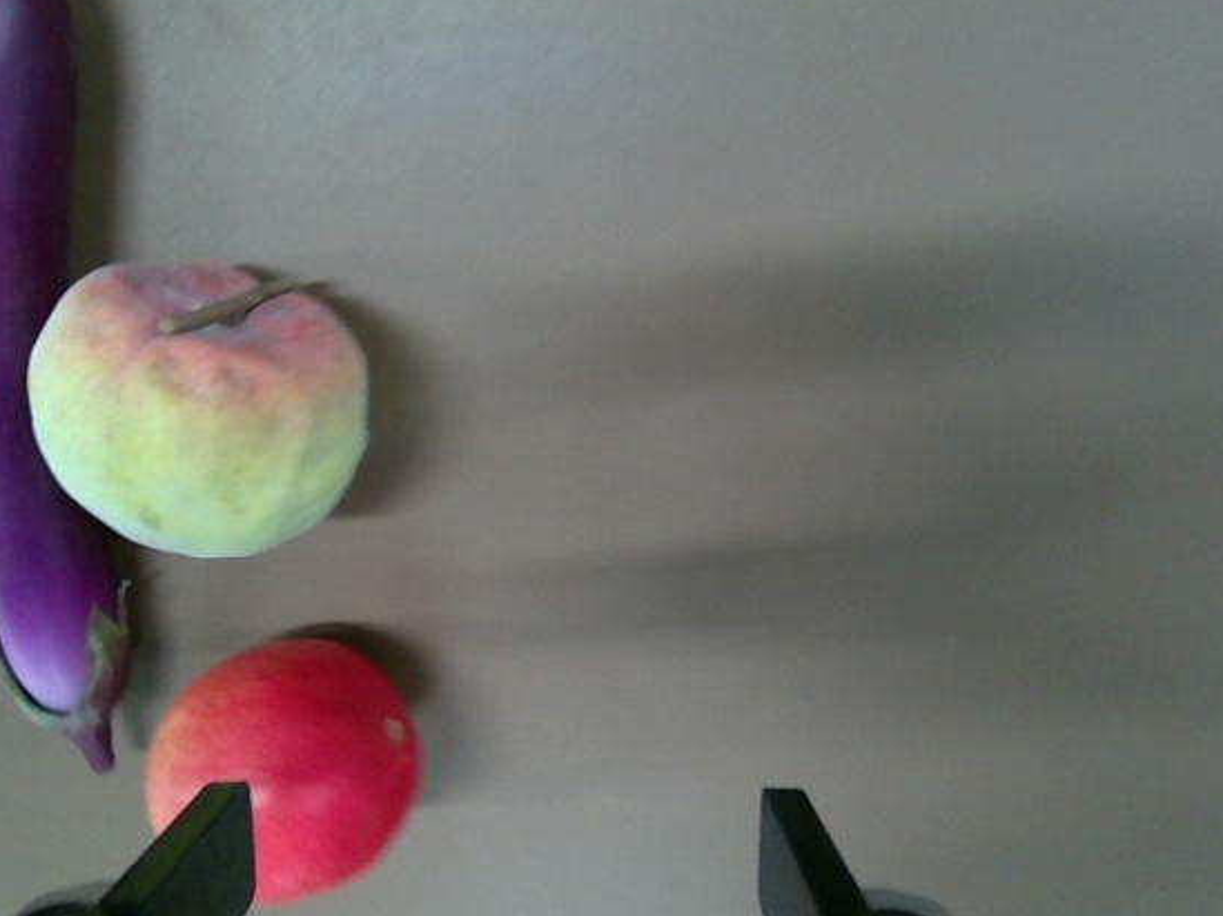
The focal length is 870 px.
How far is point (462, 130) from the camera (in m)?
0.231
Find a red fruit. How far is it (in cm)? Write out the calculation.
Position in the image: (301, 718)
Edges: (185, 690), (394, 839)
Size in pixels = sqrt((394 - 185)**2 + (839 - 690)**2) = 257 px
Physical size ~ 7.6 cm
Depth = focal length * physical size / size in pixels = 870 * 7.6 / 257 = 25.7 cm
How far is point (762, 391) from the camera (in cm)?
24.8
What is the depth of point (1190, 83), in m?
0.209
